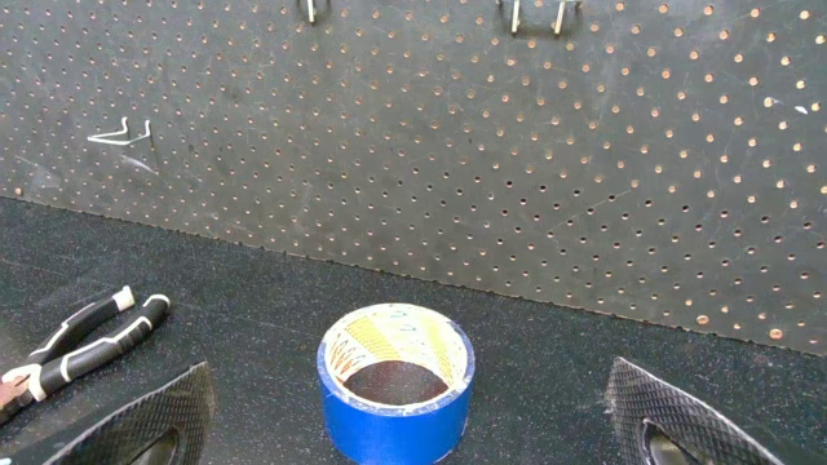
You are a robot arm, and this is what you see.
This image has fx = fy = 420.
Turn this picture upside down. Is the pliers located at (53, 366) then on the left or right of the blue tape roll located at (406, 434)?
Right
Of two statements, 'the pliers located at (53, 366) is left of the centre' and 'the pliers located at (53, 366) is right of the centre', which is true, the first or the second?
The first
